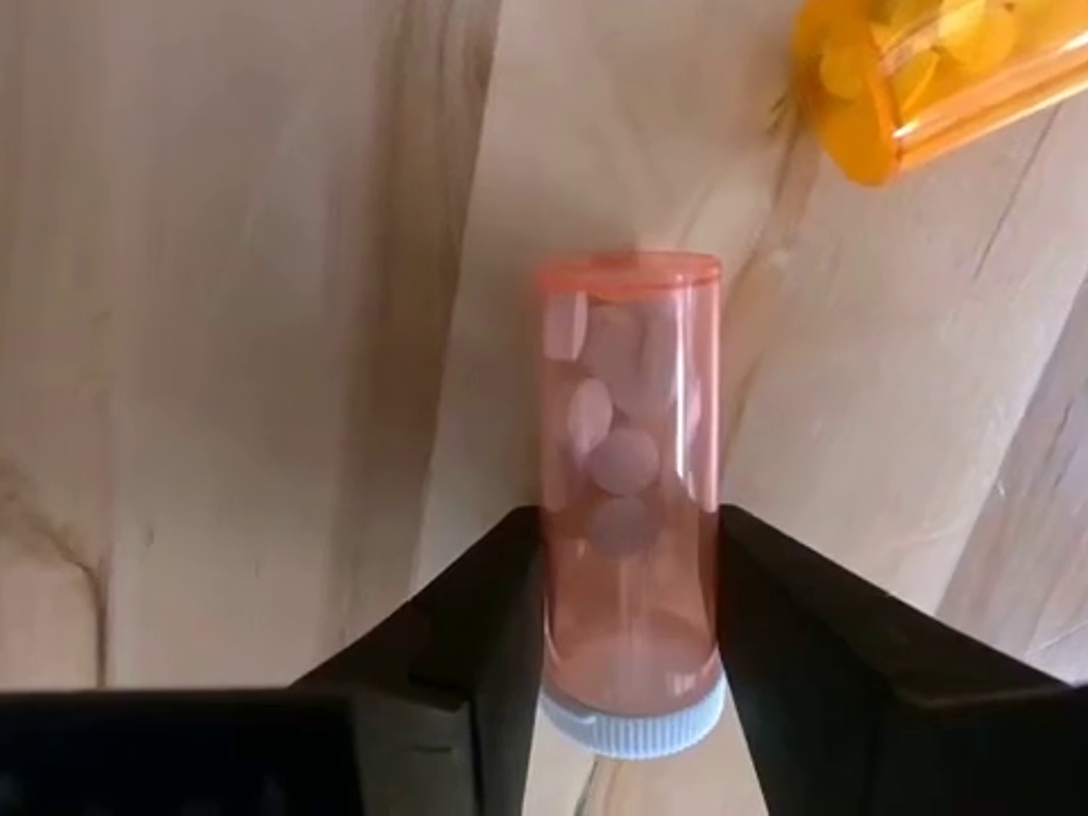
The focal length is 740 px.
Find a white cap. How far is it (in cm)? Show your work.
Location: (622, 737)
Endpoints: (555, 726), (720, 713)
Size in the image = √((720 − 555)² + (726 − 713)²) = 166 px
True size ≈ 2.2 cm
Depth = focal length × true size ÷ size in the image = 740 × 2.2 ÷ 166 = 9.8 cm
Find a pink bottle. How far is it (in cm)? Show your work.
Location: (631, 304)
Endpoints: (542, 506), (717, 504)
Size in the image = √((717 − 542)² + (506 − 504)²) = 175 px
True size ≈ 2.3 cm
Depth = focal length × true size ÷ size in the image = 740 × 2.3 ÷ 175 = 9.7 cm
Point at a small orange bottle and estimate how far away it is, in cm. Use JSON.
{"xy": [923, 71], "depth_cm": 8.1}
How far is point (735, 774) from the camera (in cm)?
13.3
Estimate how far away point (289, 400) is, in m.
0.101
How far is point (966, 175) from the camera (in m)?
0.098
